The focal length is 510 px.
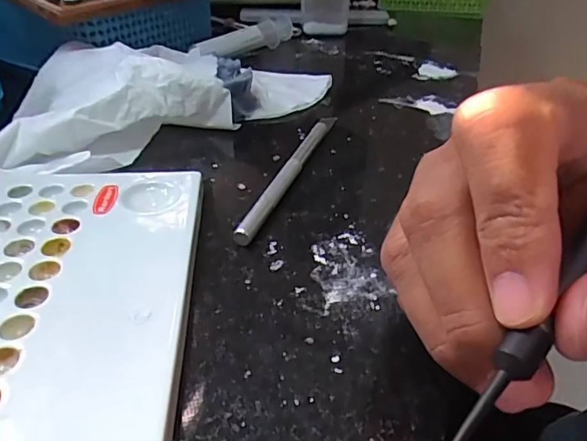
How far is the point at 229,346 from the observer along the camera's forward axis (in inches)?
6.45

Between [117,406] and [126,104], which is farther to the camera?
[126,104]

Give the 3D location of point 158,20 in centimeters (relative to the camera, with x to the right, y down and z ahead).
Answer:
(-9.6, -14.1, 36.5)

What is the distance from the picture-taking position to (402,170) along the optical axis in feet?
0.874

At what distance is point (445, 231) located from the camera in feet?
0.389

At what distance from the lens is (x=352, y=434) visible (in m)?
0.139

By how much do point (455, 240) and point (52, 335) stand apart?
0.121 metres

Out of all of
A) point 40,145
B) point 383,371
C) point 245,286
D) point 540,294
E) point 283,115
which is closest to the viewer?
point 540,294

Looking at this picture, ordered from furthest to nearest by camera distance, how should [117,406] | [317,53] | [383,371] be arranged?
[317,53] > [383,371] > [117,406]

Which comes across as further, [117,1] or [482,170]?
[117,1]

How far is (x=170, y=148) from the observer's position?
28.8 cm

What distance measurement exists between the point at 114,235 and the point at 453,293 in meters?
0.133

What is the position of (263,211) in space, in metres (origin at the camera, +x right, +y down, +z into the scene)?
(-0.013, -0.004, 0.217)

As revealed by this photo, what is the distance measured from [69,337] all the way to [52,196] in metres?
0.089

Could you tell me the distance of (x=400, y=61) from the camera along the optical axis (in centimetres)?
41.8

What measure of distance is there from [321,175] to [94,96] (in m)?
0.134

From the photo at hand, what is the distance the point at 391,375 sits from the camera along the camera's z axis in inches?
6.16

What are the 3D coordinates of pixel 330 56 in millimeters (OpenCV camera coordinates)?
(30, -136, 430)

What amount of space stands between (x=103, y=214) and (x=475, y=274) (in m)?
0.152

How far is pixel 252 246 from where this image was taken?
20.9 cm

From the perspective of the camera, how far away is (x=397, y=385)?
0.503 feet

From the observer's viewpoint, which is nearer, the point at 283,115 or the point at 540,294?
the point at 540,294

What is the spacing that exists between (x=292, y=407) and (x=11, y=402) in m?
0.077
